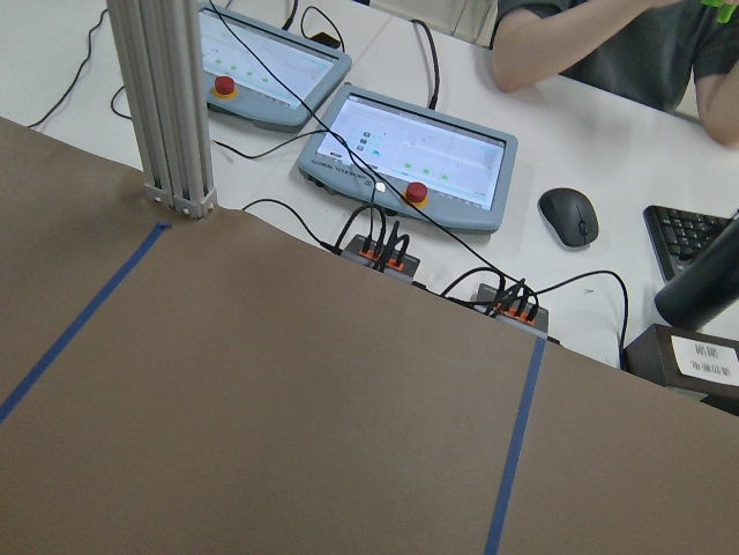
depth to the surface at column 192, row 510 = 40.2 centimeters.
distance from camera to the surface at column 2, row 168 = 55.8 centimeters.
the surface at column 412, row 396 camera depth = 48.5 centimeters.
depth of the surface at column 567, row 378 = 52.2 centimeters.
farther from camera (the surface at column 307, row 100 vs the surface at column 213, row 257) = The surface at column 307, row 100.
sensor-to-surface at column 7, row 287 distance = 48.2 centimeters.
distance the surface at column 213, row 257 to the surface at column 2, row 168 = 24.8 centimeters.
